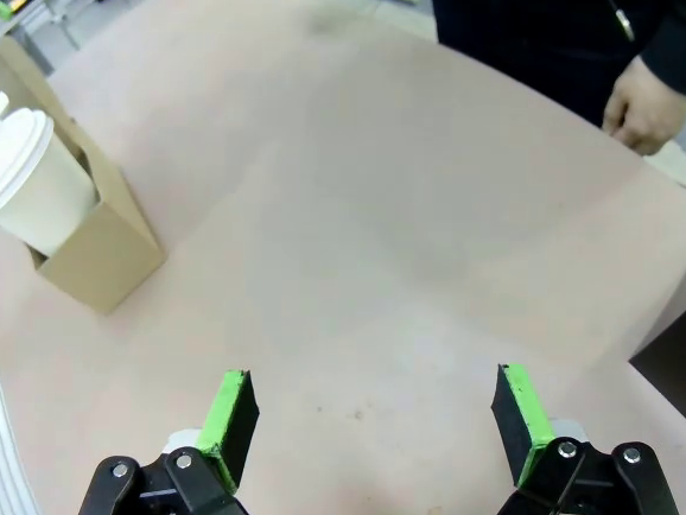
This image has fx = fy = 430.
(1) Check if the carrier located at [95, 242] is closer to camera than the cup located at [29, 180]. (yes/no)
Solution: no
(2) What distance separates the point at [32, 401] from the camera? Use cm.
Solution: about 33.2 centimetres
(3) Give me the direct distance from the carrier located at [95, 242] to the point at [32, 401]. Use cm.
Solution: about 19.0 centimetres
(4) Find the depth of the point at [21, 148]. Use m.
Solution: about 0.227 metres
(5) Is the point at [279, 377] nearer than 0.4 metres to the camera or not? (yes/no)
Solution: yes
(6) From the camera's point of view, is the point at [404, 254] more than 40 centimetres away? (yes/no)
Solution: no
